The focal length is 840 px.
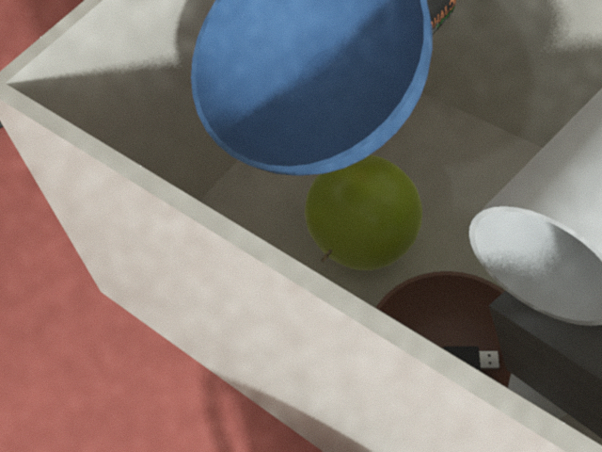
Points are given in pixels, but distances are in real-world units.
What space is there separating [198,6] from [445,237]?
24.0cm

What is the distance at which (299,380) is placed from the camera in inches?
17.93

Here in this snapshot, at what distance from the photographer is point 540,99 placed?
2.020 feet

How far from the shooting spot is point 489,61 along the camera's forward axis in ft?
2.034

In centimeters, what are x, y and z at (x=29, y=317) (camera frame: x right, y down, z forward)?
(-20.1, 6.8, 61.3)

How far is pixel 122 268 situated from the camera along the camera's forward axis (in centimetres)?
52.7

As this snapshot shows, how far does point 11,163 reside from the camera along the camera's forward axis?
2.296 ft

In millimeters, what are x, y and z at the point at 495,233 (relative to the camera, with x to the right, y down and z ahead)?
(95, 3, 412)

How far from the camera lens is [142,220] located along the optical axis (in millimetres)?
427

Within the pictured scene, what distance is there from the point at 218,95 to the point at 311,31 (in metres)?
0.071

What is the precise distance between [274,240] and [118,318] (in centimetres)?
12.8

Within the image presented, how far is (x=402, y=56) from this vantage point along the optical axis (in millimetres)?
475

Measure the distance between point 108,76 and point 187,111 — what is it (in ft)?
0.301

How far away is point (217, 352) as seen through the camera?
20.73 inches

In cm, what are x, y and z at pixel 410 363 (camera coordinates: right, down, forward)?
(4.4, 5.5, 33.7)

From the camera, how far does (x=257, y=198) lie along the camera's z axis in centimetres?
65.1

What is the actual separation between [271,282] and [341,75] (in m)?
0.171

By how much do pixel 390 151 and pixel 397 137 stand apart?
1.4 cm
